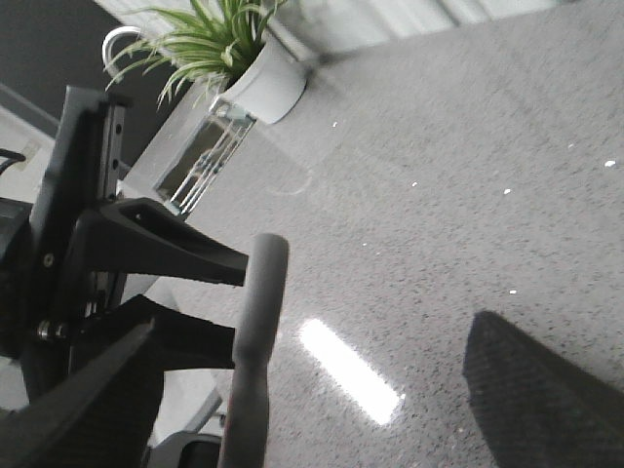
How far into the scene is the surface at (299, 432), counting from the camera? Use a full sentence.
From the viewpoint of this photo, the surface at (299, 432) is 48.3cm away.

Which has the larger depth value, the surface at (467, 144) or the surface at (352, 210)? Use a full sentence.
From the camera's viewpoint, the farther of the surface at (467, 144) and the surface at (352, 210) is the surface at (352, 210).

What's the z-distance of the surface at (49, 213) from the camera? Use a full sentence.
Along the camera's viewing axis, the surface at (49, 213) is 19.9cm out.

What's the range from the camera to the surface at (407, 334)? Use a full sentence.
The surface at (407, 334) is at a depth of 45.2cm.

